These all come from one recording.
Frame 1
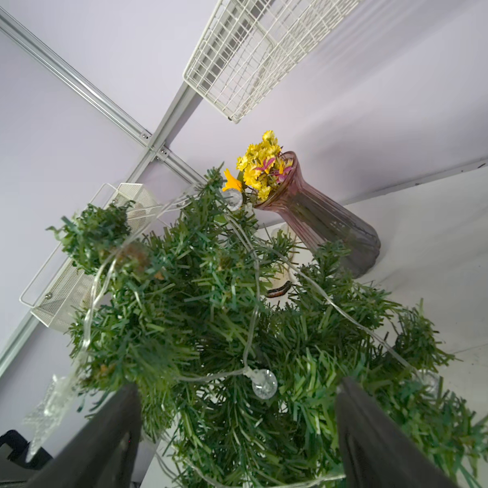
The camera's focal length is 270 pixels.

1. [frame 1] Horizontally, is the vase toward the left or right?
right
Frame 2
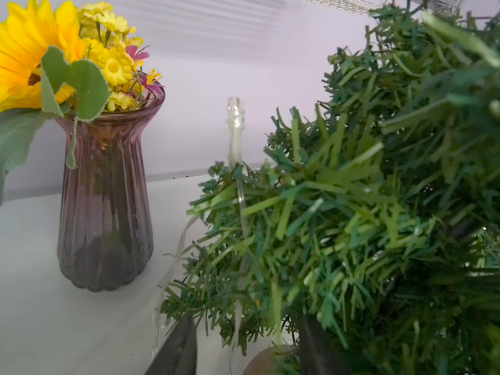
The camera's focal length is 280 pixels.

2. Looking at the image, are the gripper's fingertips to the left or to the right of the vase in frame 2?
right
